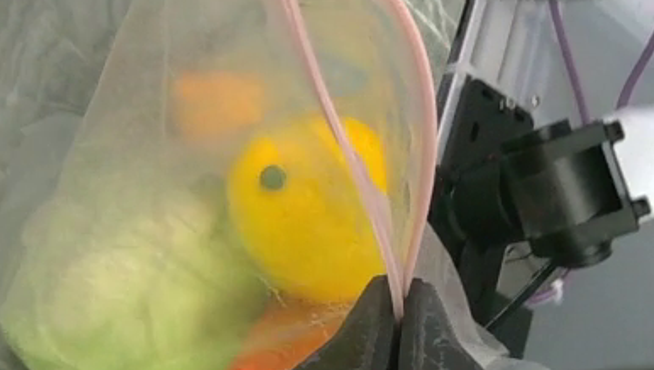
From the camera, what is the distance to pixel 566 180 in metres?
0.405

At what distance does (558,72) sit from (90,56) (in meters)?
0.380

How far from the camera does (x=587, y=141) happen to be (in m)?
0.400

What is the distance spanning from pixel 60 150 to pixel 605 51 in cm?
47.8

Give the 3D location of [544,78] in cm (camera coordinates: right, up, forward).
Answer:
(18.6, 9.1, 60.7)

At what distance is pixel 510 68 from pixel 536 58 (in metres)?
0.035

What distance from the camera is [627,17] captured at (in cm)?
68.1

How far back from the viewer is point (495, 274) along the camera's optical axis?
1.713 ft

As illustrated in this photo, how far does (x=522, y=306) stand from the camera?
543 millimetres

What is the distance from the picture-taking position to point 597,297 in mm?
589

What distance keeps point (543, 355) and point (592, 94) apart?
9.56 inches

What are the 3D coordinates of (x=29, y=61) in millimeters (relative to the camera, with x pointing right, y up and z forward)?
(-156, 65, 419)

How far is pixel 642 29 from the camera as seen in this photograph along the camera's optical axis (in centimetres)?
69.0

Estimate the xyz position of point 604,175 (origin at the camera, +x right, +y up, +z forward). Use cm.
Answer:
(15.8, 0.6, 40.1)

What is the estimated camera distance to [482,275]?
1.698 ft

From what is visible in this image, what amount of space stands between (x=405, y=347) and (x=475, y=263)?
1.396ft

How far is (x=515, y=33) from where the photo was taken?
60.0cm
